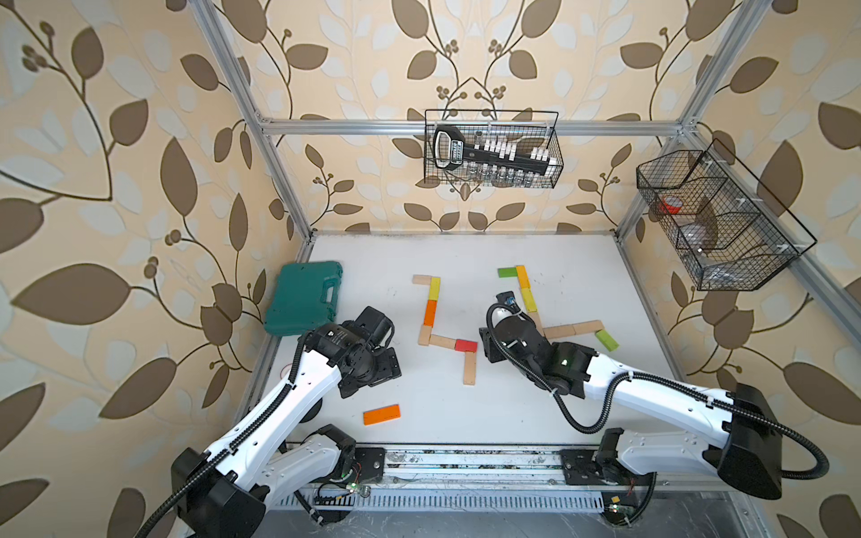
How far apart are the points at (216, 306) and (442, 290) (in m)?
0.607
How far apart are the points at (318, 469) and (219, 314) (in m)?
0.458
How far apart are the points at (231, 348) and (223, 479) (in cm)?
54.7
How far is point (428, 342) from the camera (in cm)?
94.4
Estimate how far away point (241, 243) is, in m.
0.901
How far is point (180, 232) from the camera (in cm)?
68.4
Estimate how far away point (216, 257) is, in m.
0.791
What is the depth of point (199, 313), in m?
0.741
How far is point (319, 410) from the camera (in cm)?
84.0
